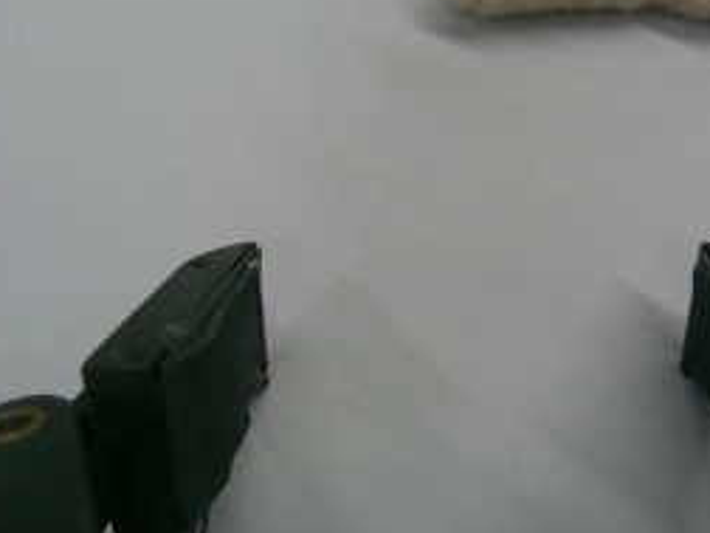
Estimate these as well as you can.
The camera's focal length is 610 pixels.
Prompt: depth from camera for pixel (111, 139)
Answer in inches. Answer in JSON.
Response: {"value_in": 5.3}

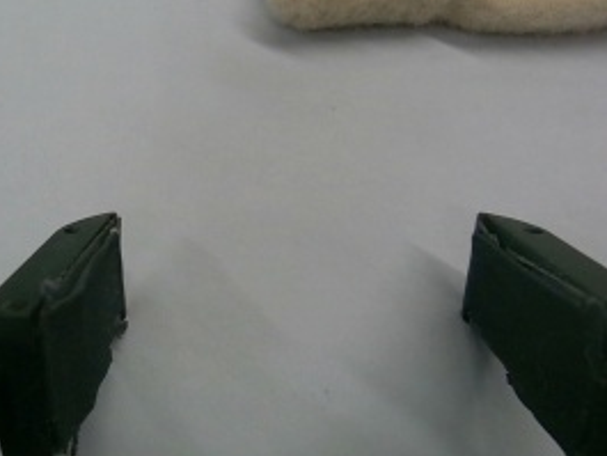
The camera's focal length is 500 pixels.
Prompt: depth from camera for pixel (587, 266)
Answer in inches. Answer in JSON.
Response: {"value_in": 2.9}

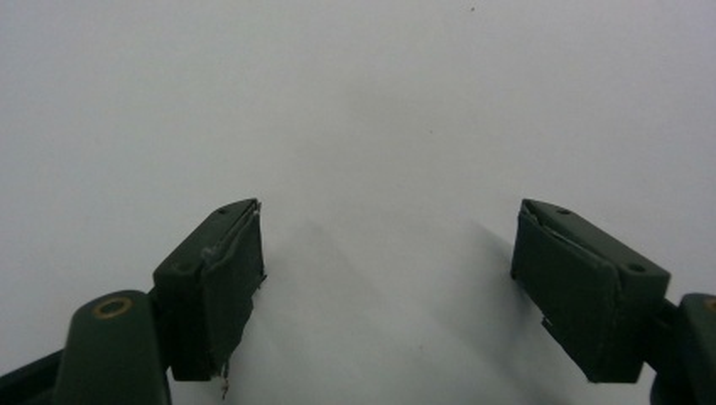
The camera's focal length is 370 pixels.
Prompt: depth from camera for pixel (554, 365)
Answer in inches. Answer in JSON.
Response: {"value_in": 3.7}

